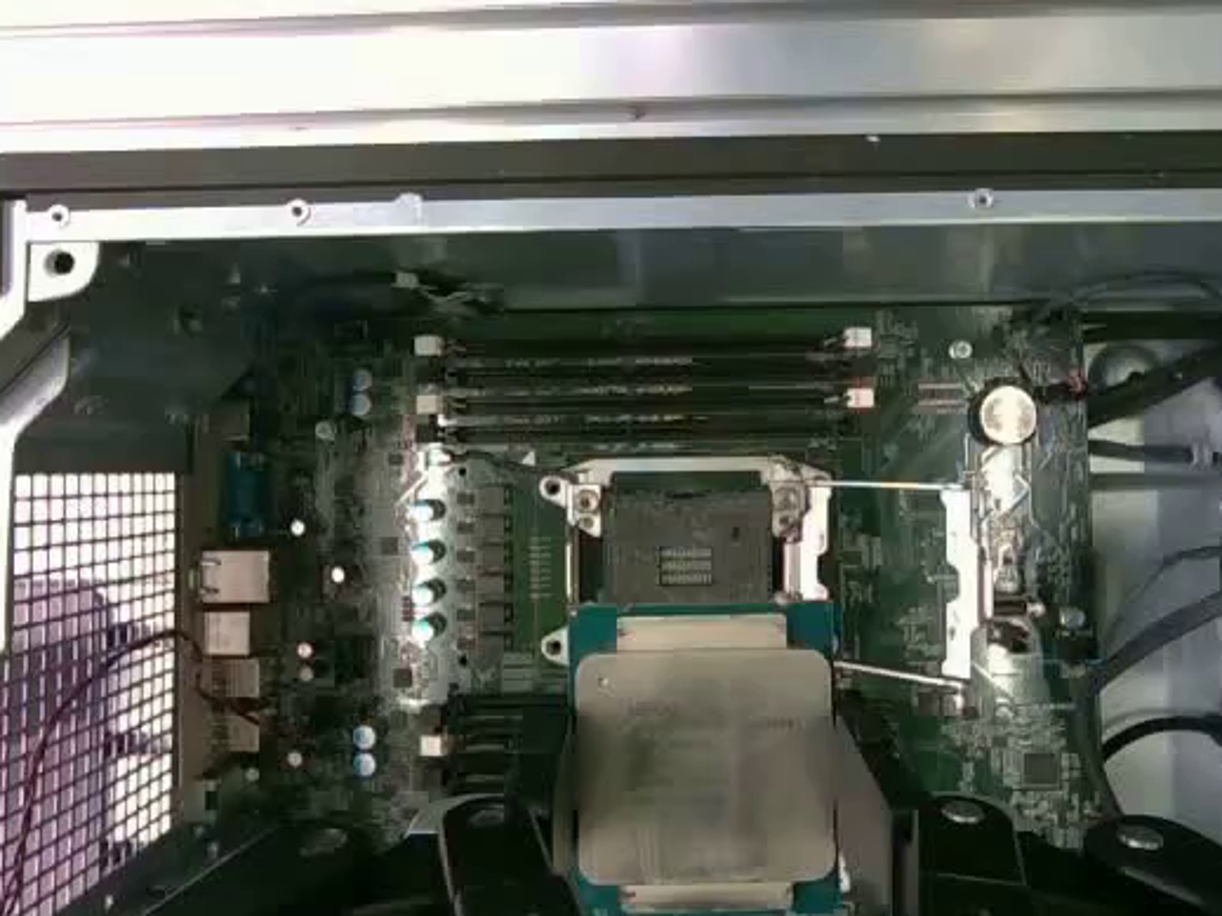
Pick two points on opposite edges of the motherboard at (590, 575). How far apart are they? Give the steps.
Real size ≈ 29.9 cm
Edges: (203, 575), (1091, 575)
Apparent size = 1091 − 203 = 888 px
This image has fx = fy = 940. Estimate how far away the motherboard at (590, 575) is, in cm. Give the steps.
Depth = focal length × real size ÷ apparent size = 940 × 29.9 ÷ 888 = 31.7 cm
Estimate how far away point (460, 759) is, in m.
0.318
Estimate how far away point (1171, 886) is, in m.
0.098
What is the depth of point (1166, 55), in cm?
36.0
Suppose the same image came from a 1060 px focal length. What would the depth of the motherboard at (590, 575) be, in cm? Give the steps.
Depth = focal length × real size ÷ apparent size = 1060 × 29.9 ÷ 888 = 35.7 cm
